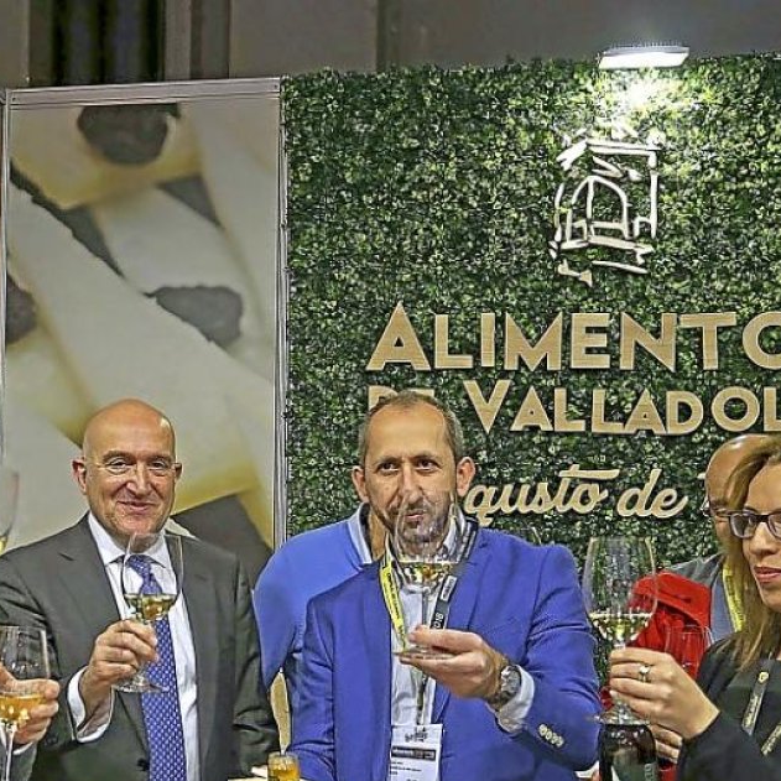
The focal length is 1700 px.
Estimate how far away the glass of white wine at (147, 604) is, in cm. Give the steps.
Edges: (149, 534), (146, 693)
True size ≈ 27.0 cm
Size in pixels = sqrt((149 - 146)^2 + (693 - 534)^2) = 159 px
Distance = focal length * true size / size in pixels = 1700 * 27.0 / 159 = 288.7 cm
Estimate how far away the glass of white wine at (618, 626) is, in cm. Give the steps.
Edges: (618, 535), (618, 720)
True size ≈ 30.3 cm
Size in pixels = 720 - 535 = 185 px
Distance = focal length * true size / size in pixels = 1700 * 30.3 / 185 = 278.4 cm
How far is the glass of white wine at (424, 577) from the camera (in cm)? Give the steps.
Edges: (427, 498), (410, 659)
True size ≈ 28.1 cm
Size in pixels = sqrt((427 - 410)^2 + (659 - 498)^2) = 162 px
Distance = focal length * true size / size in pixels = 1700 * 28.1 / 162 = 294.9 cm
